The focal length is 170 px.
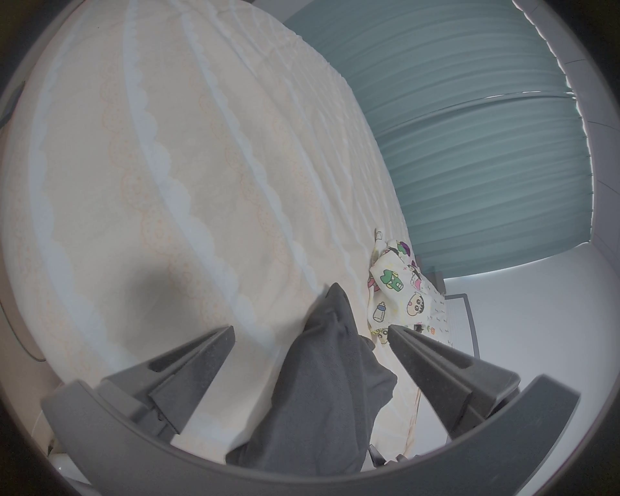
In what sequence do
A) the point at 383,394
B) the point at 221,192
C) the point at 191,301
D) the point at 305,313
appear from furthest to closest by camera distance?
the point at 383,394
the point at 305,313
the point at 221,192
the point at 191,301

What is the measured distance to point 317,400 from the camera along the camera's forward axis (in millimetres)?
109

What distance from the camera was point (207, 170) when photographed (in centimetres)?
10.1

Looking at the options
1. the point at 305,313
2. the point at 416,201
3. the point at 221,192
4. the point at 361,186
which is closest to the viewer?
the point at 221,192

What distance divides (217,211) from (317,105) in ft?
1.09

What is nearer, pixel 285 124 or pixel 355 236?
pixel 285 124

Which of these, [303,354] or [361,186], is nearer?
[303,354]

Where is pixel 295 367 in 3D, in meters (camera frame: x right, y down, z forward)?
(-0.010, 0.089, 0.108)

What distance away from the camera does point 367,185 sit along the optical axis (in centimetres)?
42.7

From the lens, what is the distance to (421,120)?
99.6cm

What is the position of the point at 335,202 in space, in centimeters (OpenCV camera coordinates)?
(3.9, -6.8, 24.4)

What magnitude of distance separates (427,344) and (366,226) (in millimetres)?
306

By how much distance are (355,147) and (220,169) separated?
43.9 cm

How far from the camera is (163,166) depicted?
0.254 feet

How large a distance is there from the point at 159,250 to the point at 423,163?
1702 mm

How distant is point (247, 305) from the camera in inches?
4.35

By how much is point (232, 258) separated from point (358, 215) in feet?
0.87

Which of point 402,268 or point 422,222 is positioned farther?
point 422,222

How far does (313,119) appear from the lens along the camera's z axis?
0.25 m

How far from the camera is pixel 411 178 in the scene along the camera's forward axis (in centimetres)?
129.3

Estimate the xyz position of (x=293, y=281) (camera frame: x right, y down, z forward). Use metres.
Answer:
(-0.015, 0.030, 0.151)

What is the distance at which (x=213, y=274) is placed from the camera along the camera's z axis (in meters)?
0.10

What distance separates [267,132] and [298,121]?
8.6cm
